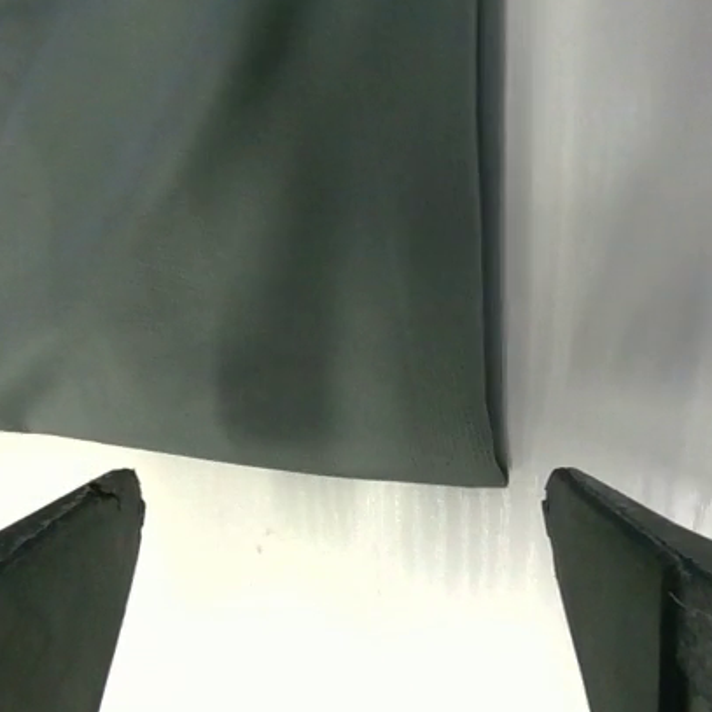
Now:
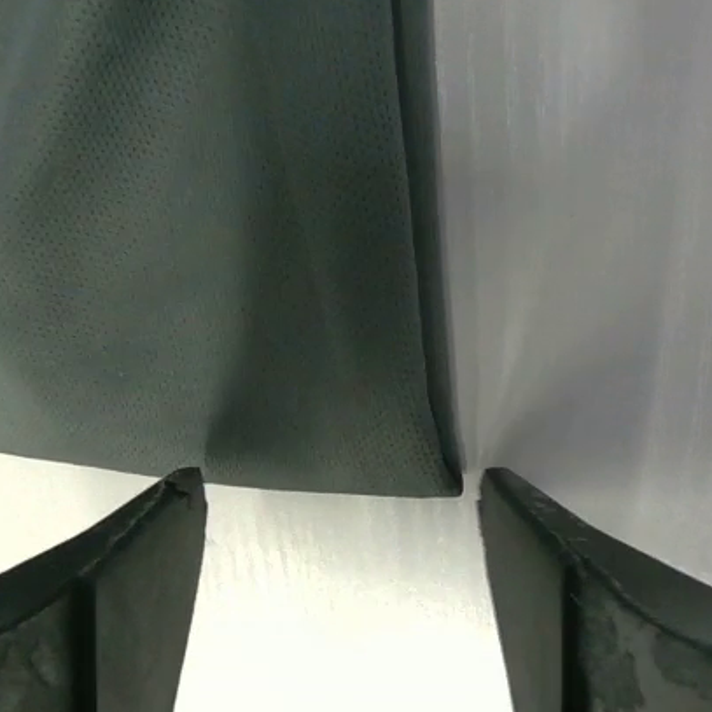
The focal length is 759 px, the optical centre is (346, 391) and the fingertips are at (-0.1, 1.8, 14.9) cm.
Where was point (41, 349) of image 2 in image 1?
[147, 341]
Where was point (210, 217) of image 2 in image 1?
[307, 234]
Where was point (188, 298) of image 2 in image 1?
[280, 300]
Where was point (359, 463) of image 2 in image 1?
[417, 455]
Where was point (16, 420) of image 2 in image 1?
[114, 406]
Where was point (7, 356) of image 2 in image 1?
[115, 347]
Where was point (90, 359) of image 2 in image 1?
[189, 353]
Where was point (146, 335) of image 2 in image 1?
[241, 332]
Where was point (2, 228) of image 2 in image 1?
[127, 237]
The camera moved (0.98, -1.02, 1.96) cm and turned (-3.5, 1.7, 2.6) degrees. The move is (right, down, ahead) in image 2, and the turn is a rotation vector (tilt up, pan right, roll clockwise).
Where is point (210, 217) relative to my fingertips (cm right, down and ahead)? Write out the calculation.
Match in image 1: (307, 234)
Lens distortion: small
Without the rotation = (307, 234) rotated by (3.5, -1.7, -2.6) degrees = (275, 187)
Shift in x = 275 - 210 = 65 px
Pixels from centre = 275 - 346 = -71 px
Depth = (focal length * move right - pixels from centre * move ahead) / shift = (759 * 0.98 - (-71) * 1.96) / 65 = (743.82 - (-139.16)) / 65 = 882.98 / 65 = 13.6 cm
Right of the camera = (x - centre x) * depth / focal length = (210 - 346) * 13.6 / 759 = -2.4 cm
Down from the camera = (y - centre y) * depth / focal length = (217 - 391) * 13.6 / 759 = -3.1 cm
Offset = (right, down, depth) - fingertips = (-2.4, -3.1, 13.6) - (-0.1, 1.8, 14.9) = (-2.3, -4.9, -1.3) cm
If I closed now, would that point be between the fingertips? no
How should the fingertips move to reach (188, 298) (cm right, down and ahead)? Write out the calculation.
Match in image 1: (280, 300)
Lens distortion: small
Without the rotation = (280, 300) rotated by (3.5, -1.7, -2.6) degrees = (251, 256)
Shift in x = 251 - 188 = 63 px
Pixels from centre = 251 - 346 = -95 px
Depth = (focal length * move right - pixels from centre * move ahead) / shift = (759 * 0.98 - (-95) * 1.96) / 63 = (743.82 - (-186.2)) / 63 = 930.02 / 63 = 14.8 cm
Right of the camera = (x - centre x) * depth / focal length = (188 - 346) * 14.8 / 759 = -3.1 cm
Down from the camera = (y - centre y) * depth / focal length = (298 - 391) * 14.8 / 759 = -1.8 cm
Offset = (right, down, depth) - fingertips = (-3.1, -1.8, 14.8) - (-0.1, 1.8, 14.9) = (-3.0, -3.6, -0.1) cm
If I closed now, would that point be between the fingertips? no
